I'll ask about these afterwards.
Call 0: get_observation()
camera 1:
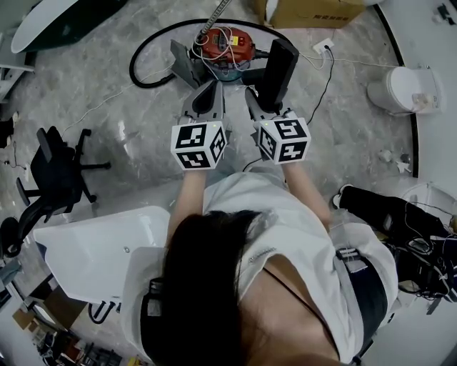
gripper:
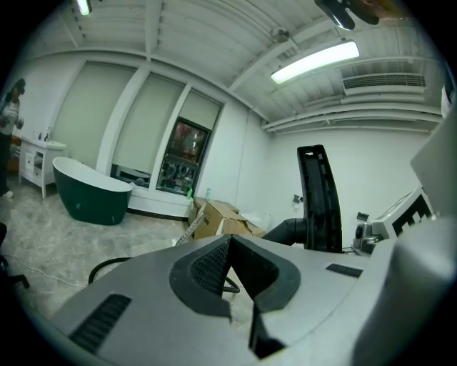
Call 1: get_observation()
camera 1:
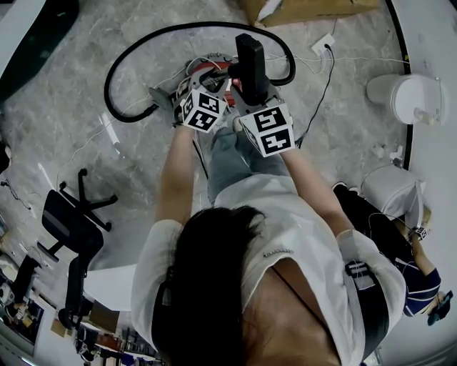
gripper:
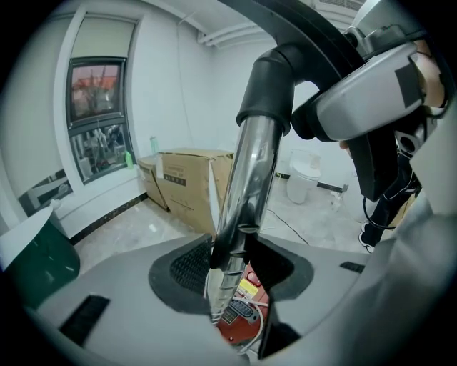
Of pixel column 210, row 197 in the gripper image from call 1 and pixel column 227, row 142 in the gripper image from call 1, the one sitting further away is pixel column 227, row 142 in the gripper image from call 1.
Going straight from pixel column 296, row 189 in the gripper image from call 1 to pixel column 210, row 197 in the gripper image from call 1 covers 1.10 meters.
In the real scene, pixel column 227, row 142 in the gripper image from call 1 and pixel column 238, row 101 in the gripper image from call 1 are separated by 0.77 meters, point to point.
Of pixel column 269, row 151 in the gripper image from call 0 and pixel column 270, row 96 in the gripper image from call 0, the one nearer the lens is pixel column 270, row 96 in the gripper image from call 0.
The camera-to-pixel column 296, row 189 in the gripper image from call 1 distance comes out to 1.20 meters.
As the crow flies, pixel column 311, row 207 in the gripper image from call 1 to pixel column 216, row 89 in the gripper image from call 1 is 2.50 meters.
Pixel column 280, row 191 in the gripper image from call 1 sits 1.50 meters from the camera.
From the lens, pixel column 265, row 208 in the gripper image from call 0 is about 2.35 meters away.
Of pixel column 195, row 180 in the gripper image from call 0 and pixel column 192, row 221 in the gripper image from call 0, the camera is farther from pixel column 195, row 180 in the gripper image from call 0.
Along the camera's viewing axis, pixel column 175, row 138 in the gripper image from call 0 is 1.83 meters out.
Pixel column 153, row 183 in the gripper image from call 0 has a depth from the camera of 1.55 meters.
